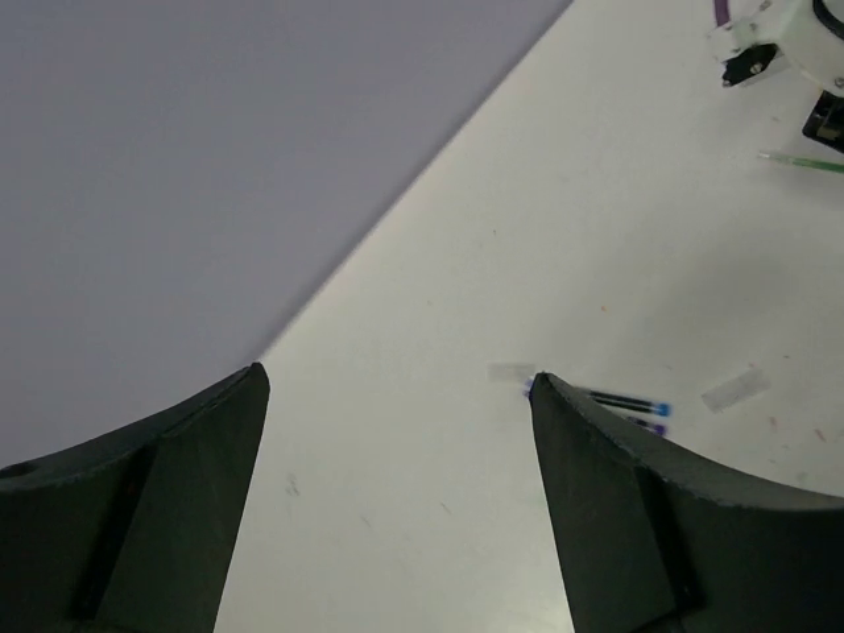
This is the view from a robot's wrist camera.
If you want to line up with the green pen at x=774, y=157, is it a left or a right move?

right

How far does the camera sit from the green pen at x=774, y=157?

around 42 centimetres

